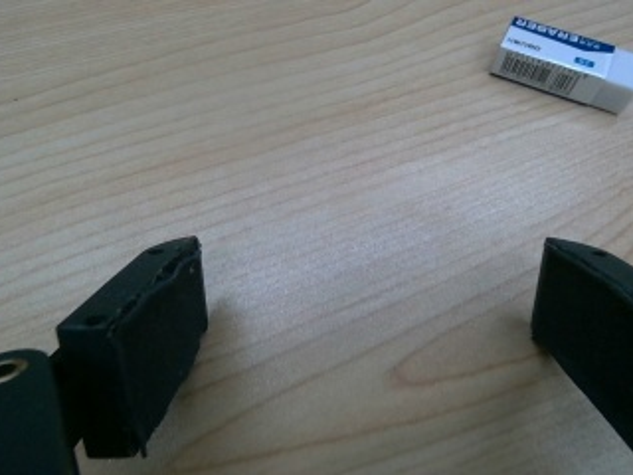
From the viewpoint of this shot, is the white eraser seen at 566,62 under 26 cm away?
yes
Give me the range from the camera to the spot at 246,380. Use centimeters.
9.8 cm
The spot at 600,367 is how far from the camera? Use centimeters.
7.1 cm
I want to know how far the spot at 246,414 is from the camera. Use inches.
3.7 in
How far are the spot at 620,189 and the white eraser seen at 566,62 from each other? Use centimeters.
4.2 cm
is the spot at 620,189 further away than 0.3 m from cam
no
